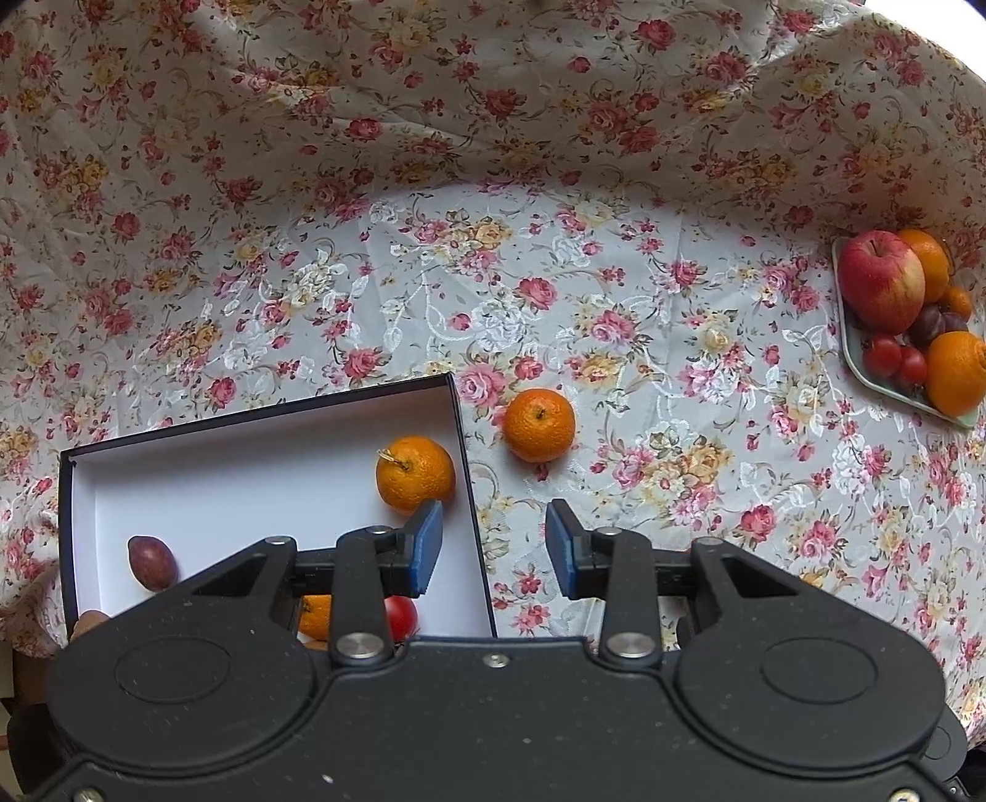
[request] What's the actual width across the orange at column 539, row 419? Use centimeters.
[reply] 4.0
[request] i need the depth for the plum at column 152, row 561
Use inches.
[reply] 8.9
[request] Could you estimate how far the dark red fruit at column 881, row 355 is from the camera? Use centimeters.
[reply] 25.0
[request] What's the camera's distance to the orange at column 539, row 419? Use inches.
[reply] 9.6
